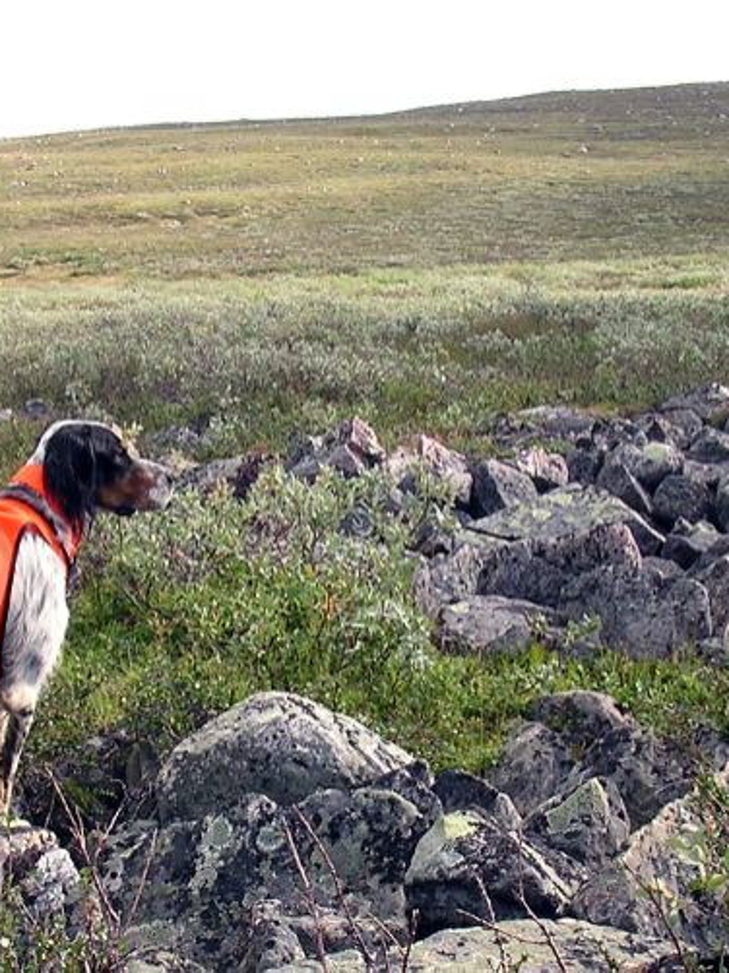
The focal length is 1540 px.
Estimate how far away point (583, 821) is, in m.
4.61
